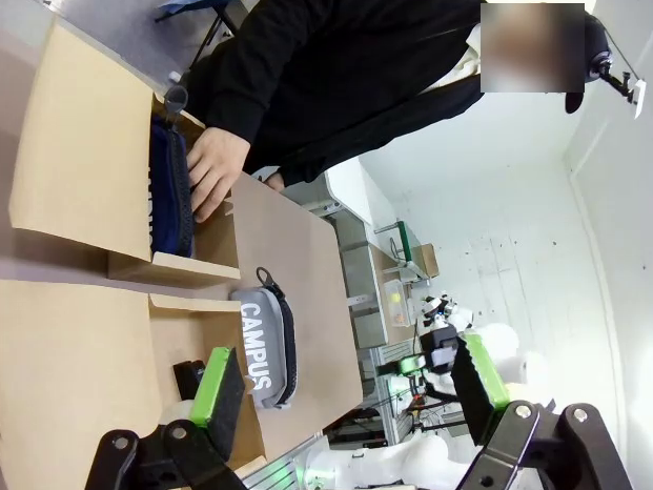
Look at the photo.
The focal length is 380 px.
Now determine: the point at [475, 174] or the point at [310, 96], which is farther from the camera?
point at [475, 174]
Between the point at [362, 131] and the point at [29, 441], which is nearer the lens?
point at [29, 441]
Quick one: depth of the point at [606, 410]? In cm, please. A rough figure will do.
254
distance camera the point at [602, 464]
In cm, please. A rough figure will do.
6
